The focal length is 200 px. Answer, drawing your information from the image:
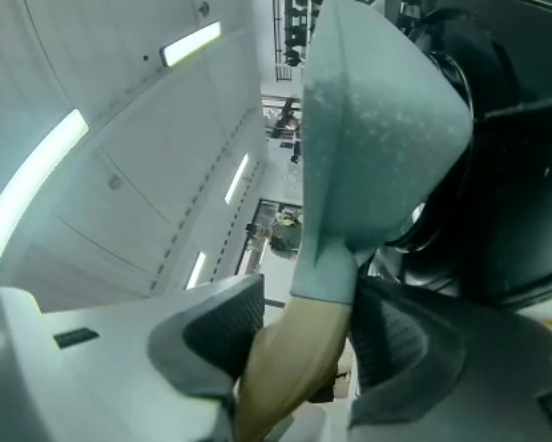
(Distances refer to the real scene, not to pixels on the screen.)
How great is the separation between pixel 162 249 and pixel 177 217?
489mm

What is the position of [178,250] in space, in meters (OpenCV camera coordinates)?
(-1.380, 0.454, 2.826)

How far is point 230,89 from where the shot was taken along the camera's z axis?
318.1 cm

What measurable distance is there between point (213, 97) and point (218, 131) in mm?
603

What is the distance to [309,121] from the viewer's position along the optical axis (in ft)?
0.21

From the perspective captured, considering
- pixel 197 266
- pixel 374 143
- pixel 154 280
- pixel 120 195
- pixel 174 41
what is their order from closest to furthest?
pixel 374 143
pixel 174 41
pixel 120 195
pixel 154 280
pixel 197 266

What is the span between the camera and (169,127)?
7.184ft

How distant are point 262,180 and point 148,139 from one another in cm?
285.3

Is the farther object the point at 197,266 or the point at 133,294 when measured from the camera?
the point at 197,266

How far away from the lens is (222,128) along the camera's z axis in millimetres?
3352

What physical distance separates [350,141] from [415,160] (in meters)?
0.03

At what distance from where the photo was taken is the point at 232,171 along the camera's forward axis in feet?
12.25

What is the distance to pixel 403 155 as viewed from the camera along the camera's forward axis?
63 mm

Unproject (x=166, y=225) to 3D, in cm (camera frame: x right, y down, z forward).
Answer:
(-147.8, 10.1, 264.3)

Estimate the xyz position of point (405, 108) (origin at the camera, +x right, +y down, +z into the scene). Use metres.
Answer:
(0.047, -0.040, 0.056)

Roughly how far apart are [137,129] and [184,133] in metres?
0.79

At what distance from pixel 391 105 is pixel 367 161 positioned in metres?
0.02

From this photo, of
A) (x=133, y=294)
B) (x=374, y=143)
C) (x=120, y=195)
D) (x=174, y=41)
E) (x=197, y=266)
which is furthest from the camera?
(x=197, y=266)

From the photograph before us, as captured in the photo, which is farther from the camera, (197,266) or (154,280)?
(197,266)

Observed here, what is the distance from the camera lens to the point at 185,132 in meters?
2.50

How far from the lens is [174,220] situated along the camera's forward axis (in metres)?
2.79

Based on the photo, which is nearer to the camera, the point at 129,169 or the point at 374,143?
the point at 374,143

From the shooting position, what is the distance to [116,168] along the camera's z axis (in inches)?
65.95
